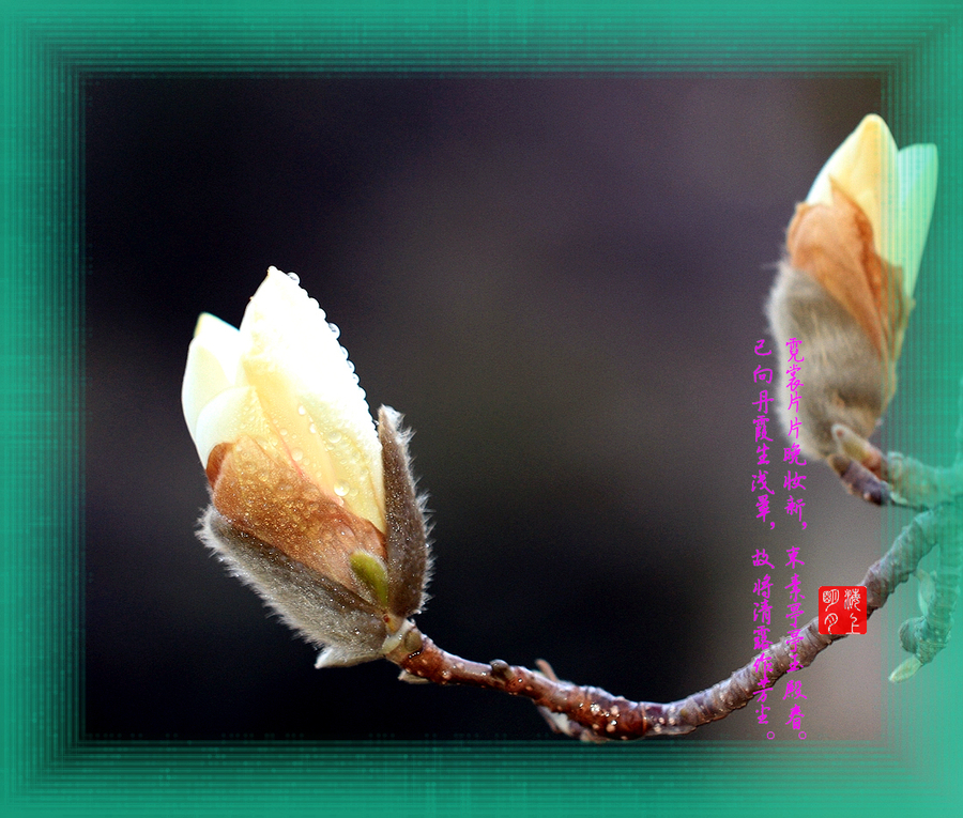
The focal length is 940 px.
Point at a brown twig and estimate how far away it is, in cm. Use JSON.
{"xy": [674, 714], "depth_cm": 13.4}
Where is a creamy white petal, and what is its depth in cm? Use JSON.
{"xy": [312, 394], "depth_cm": 12.4}
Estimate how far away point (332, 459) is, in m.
0.126
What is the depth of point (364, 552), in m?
0.126
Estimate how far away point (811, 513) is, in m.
0.157
